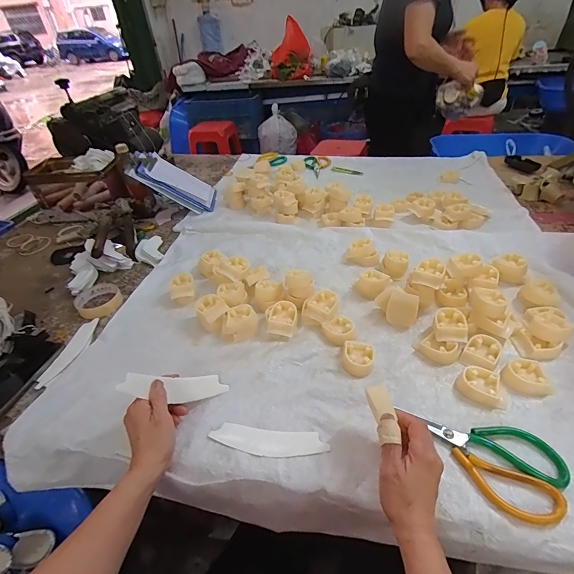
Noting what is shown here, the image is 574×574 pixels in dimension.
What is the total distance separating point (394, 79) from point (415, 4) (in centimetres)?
43.7

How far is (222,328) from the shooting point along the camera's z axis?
58.2cm

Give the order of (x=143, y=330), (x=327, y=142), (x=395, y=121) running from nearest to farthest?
(x=143, y=330), (x=395, y=121), (x=327, y=142)

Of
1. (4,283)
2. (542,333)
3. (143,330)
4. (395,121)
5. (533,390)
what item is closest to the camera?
(533,390)

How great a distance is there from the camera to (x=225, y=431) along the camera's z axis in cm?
44.8

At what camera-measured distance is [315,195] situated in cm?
90.6

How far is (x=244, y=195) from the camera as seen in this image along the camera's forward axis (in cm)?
101.1

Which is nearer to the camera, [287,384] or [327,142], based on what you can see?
[287,384]

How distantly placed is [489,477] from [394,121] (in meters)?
1.741

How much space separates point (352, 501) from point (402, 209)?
0.758 metres

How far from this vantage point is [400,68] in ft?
5.063

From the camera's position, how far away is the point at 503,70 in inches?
85.97

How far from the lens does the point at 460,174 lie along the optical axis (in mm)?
1119

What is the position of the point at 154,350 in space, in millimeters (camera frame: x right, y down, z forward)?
(-226, 108, 568)

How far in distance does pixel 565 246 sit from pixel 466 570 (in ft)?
2.242

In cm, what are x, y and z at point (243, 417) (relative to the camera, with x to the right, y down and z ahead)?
(-6.1, 18.1, 46.1)

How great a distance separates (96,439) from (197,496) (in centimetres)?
15.6

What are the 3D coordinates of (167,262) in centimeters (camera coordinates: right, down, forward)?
(-27.9, -5.7, 77.6)

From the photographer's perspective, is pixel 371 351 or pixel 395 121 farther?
pixel 395 121

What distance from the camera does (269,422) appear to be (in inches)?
17.97

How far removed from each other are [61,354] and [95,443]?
0.203m

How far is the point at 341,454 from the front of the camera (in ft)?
1.346

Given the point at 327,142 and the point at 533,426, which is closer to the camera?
the point at 533,426
